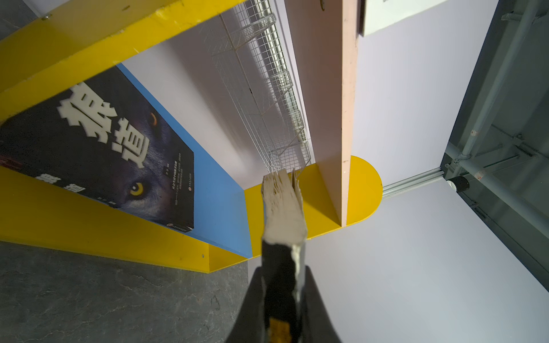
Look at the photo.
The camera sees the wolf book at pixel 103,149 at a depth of 7.8 in.
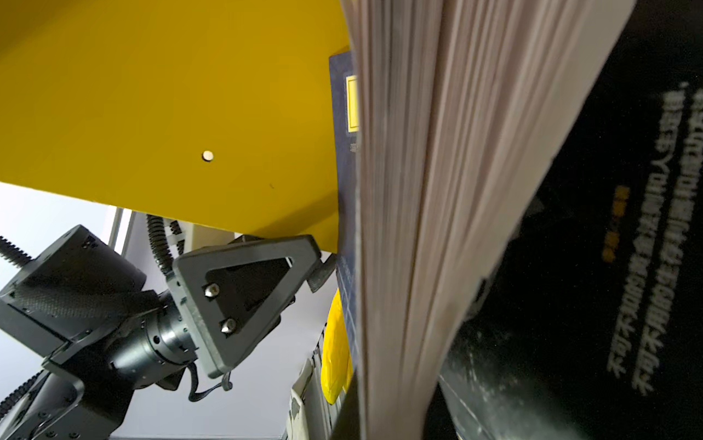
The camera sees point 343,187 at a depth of 9.2 in.
